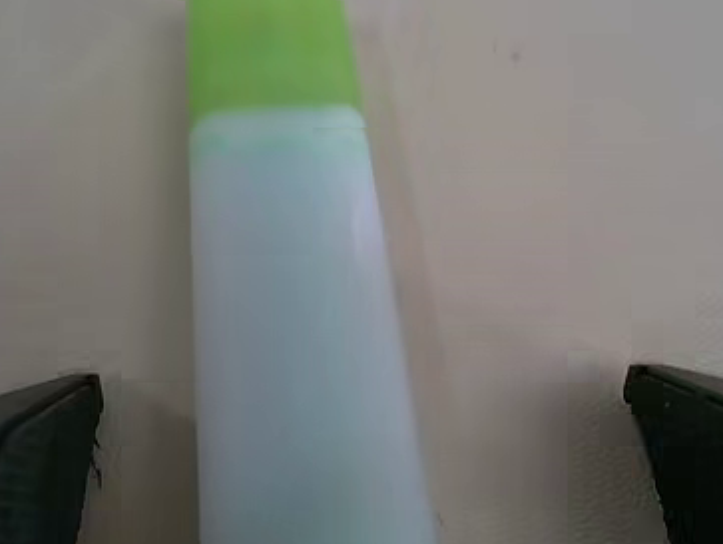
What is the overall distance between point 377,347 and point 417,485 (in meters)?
0.02

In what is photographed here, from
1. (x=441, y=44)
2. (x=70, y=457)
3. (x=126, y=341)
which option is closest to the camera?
(x=70, y=457)

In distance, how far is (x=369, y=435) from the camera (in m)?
0.09

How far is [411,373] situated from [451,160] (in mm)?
36

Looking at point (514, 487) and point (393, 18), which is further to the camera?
point (393, 18)

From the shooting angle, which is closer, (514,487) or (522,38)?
(514,487)

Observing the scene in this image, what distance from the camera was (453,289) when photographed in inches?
4.63

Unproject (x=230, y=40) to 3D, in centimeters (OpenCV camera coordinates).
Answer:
(-1.9, -3.3, 11.7)

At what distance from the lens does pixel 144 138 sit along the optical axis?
125 millimetres

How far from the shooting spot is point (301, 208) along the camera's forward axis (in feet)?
0.34

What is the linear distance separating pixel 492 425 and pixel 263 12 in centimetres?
6.8

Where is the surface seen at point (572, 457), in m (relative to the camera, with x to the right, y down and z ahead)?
(0.028, 0.025, 0.106)

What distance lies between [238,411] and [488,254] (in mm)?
49

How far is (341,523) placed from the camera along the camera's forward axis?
0.08 metres

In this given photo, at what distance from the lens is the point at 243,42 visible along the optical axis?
0.12m

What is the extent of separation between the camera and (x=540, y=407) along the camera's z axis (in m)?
0.11

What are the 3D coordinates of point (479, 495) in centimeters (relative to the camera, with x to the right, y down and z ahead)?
(1.5, 3.0, 10.3)

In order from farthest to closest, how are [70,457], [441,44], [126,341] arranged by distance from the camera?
[441,44] → [126,341] → [70,457]

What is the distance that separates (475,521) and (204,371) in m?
0.04

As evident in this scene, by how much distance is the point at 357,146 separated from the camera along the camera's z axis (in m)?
0.11

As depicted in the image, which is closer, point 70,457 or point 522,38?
point 70,457

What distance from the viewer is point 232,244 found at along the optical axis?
0.10 metres

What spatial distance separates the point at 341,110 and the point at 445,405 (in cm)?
4.3
